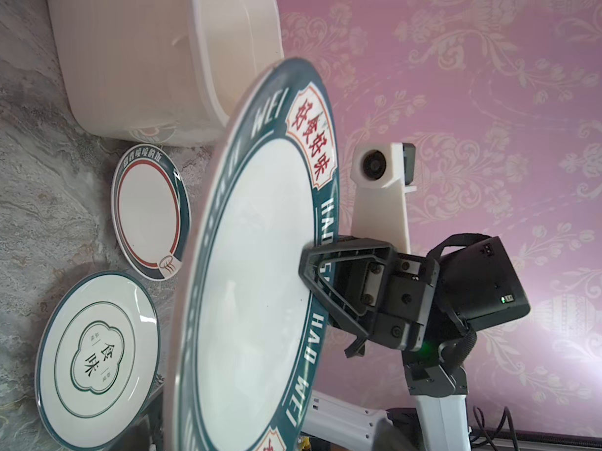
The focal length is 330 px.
Distance to the camera of the red-ringed plate at [150, 210], compared with the white plastic bin at [125, 37]: farther.
In image terms, the vertical direction the green-ringed plate at [99, 360] must move to reach the white plastic bin at [125, 37] is up.
the on-screen vertical direction for getting the white plastic bin at [125, 37] to the red-ringed plate at [150, 210] is down
